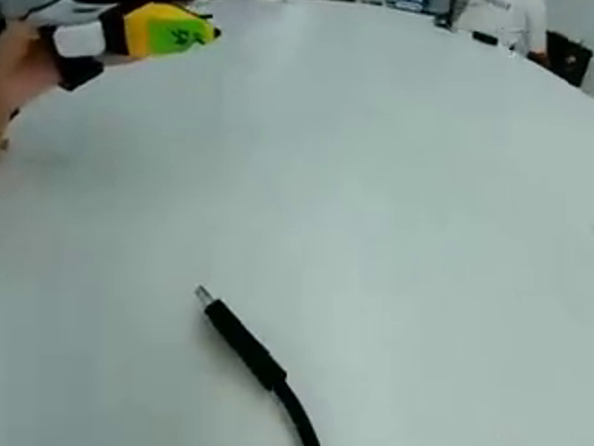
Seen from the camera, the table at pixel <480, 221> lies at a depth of 0.25 meters.
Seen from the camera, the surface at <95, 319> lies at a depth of 0.17 meters.
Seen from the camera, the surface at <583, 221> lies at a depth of 0.27 meters.
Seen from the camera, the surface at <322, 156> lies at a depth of 0.29 meters.
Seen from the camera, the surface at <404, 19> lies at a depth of 1.22 meters.
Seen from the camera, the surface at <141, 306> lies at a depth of 0.17 meters.
